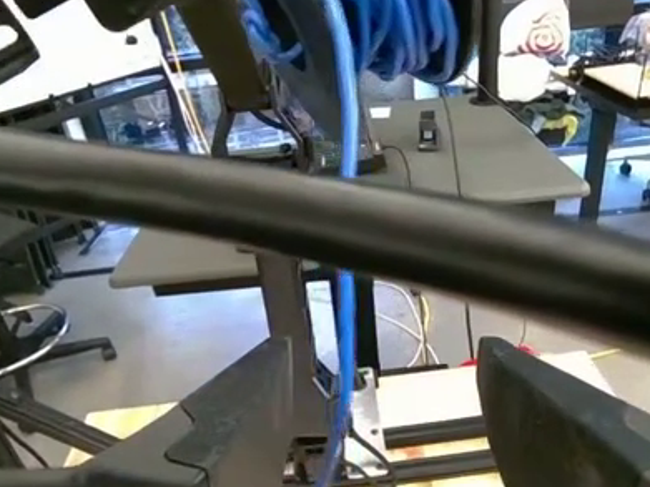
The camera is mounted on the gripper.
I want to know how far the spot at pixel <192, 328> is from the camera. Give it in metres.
Approx. 2.282 m
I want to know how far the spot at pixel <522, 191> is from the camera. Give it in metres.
Approx. 0.822 m
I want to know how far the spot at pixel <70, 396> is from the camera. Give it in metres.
Approx. 1.982 m
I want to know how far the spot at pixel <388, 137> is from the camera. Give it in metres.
Approx. 1.085 m
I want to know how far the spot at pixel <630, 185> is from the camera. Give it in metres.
Approx. 3.022 m
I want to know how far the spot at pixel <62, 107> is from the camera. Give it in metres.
Approx. 2.655 m
